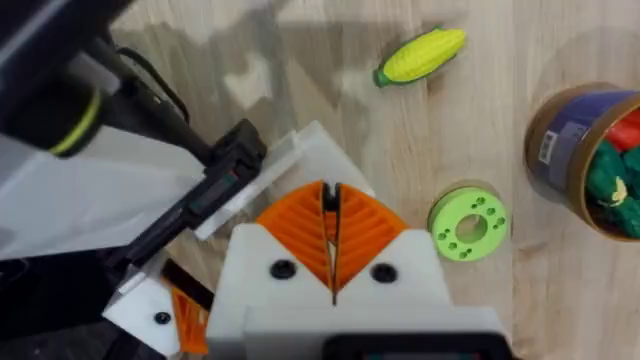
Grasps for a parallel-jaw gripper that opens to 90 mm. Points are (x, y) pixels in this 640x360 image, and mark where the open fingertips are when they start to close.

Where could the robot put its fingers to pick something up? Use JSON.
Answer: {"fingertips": [[405, 28], [426, 83]]}

